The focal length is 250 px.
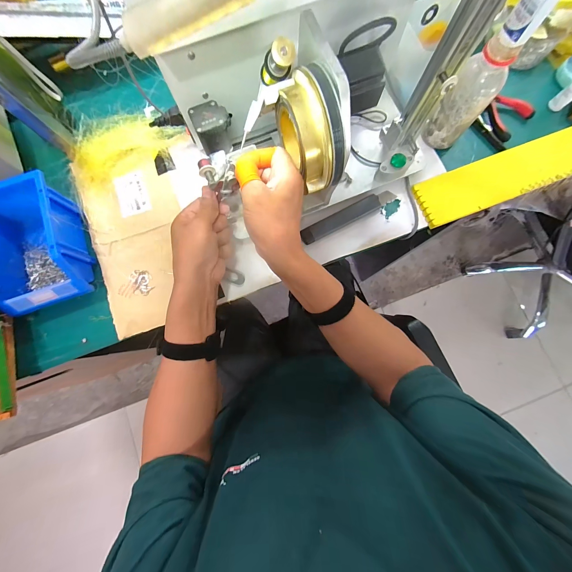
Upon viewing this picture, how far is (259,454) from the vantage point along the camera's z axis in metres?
0.281

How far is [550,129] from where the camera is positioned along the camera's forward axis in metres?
0.451

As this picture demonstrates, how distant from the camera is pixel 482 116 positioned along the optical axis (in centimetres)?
44.3

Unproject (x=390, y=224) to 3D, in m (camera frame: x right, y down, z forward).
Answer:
(0.177, -0.104, 0.425)

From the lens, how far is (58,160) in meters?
0.411

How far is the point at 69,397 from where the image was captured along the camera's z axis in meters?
1.059

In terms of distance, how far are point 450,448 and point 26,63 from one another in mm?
716

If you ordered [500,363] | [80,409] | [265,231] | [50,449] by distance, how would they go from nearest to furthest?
[265,231] < [500,363] < [80,409] < [50,449]

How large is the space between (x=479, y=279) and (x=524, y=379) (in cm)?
39.5

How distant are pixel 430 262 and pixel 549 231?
43.0cm

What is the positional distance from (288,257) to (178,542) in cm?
28.0

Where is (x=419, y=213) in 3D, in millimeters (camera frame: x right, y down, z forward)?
(224, -122, 423)

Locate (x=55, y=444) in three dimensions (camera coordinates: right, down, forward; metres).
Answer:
(-1.114, 0.764, 1.210)

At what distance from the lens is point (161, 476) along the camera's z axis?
0.294 metres

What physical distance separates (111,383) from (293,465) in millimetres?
1165

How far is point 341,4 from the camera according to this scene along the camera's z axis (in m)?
0.302

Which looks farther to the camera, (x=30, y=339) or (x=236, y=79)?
(x=30, y=339)

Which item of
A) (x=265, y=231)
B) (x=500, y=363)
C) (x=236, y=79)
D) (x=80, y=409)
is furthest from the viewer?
(x=80, y=409)

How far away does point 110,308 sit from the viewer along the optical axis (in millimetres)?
394

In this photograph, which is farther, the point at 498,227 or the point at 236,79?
the point at 498,227

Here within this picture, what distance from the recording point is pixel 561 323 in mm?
873

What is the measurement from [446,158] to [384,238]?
190 millimetres
